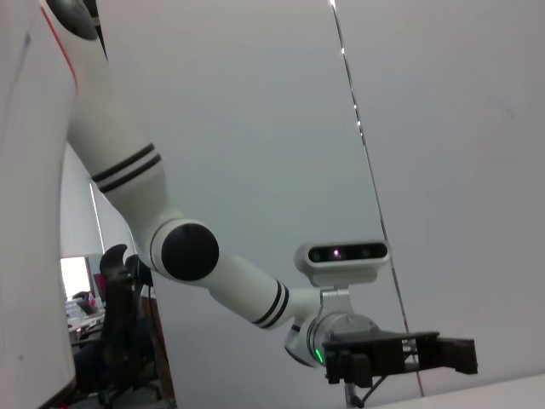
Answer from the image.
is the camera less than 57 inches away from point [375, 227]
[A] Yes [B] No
[A] Yes

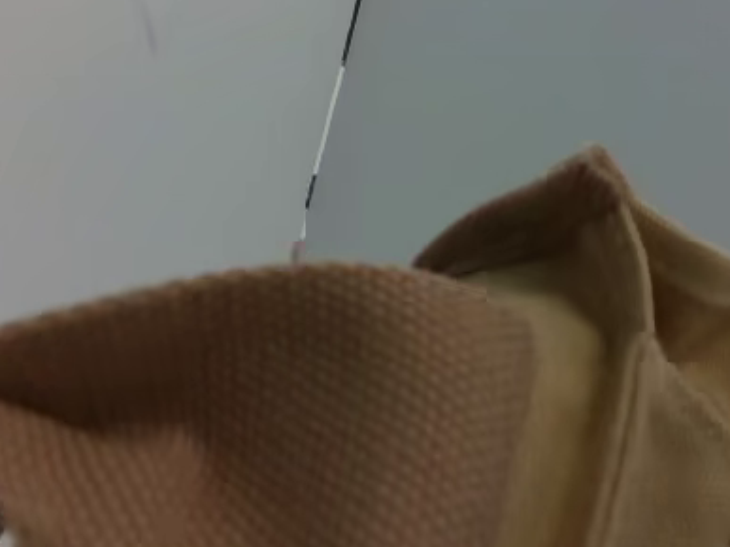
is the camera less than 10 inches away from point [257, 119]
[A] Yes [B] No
[B] No

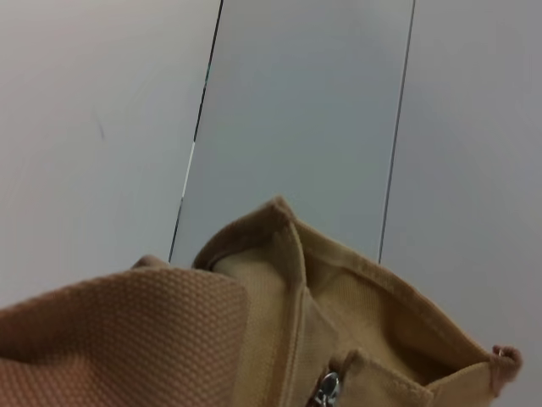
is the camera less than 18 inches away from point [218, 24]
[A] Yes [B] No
[B] No

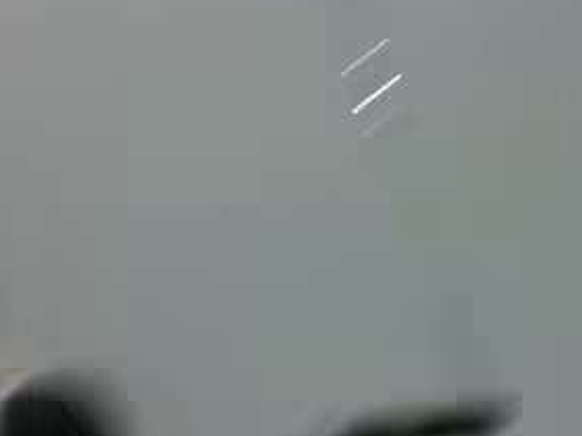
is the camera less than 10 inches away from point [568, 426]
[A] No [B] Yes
[A] No

